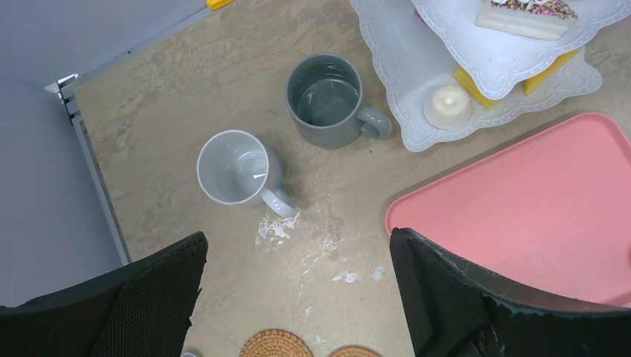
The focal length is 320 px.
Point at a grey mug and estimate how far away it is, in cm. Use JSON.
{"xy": [332, 115], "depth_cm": 44.2}
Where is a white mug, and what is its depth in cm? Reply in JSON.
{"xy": [239, 166], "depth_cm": 45.0}
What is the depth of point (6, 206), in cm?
38.8
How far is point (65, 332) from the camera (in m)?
0.064
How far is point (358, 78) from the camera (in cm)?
36.0
